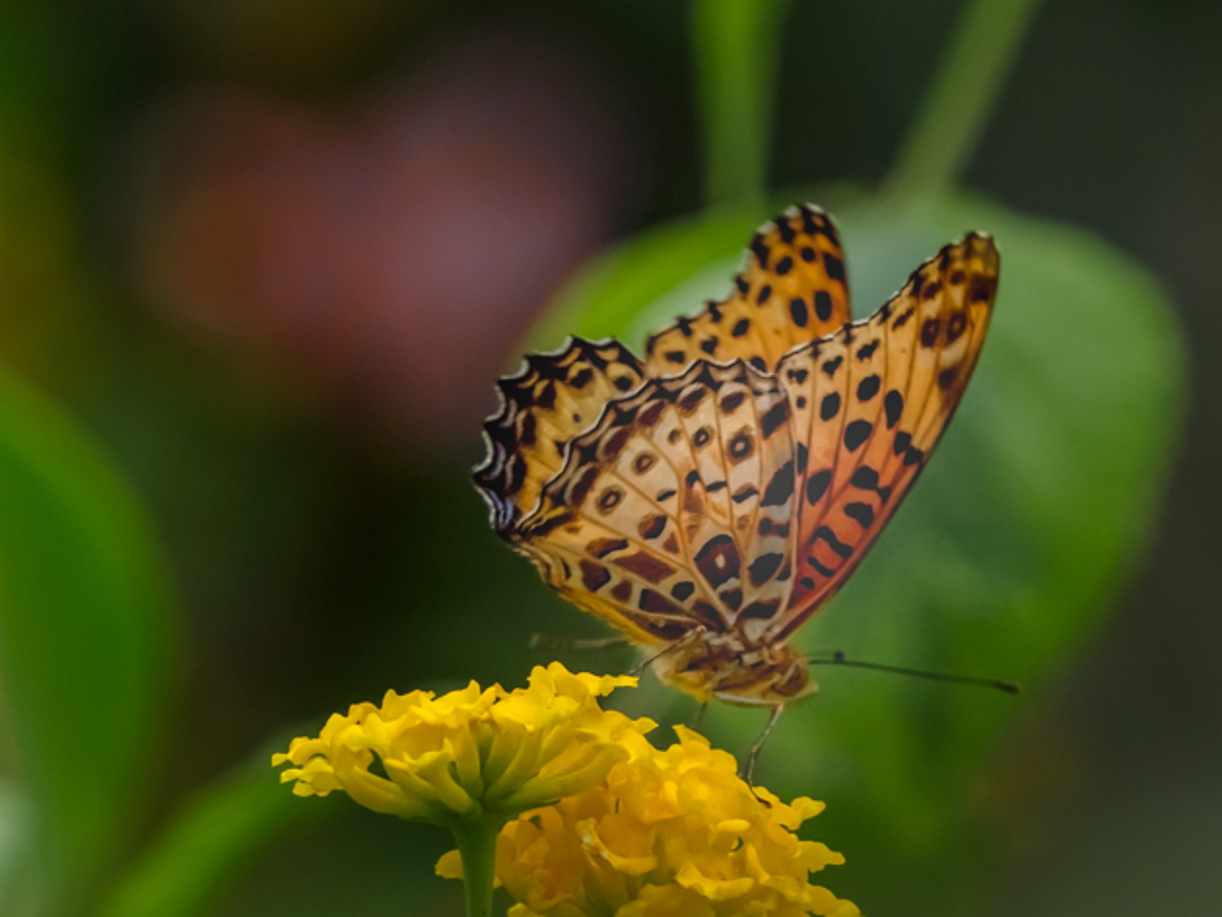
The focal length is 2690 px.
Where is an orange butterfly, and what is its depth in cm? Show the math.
Pixel: (737, 455)
Edge pixels: (558, 589), (995, 247)
Apparent size = √((995 − 558)² + (589 − 247)²) = 555 px
Actual size ≈ 4.2 cm
Depth = focal length × actual size ÷ apparent size = 2690 × 4.2 ÷ 555 = 20.4 cm
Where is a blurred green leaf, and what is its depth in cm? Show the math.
Pixel: (978, 498)
Edge pixels: (917, 838), (989, 206)
Apparent size = √((989 − 917)² + (838 − 206)²) = 636 px
Actual size ≈ 5.0 cm
Depth = focal length × actual size ÷ apparent size = 2690 × 5.0 ÷ 636 = 21.1 cm
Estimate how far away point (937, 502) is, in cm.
21.1
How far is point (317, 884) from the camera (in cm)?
27.6
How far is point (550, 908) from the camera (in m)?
0.149
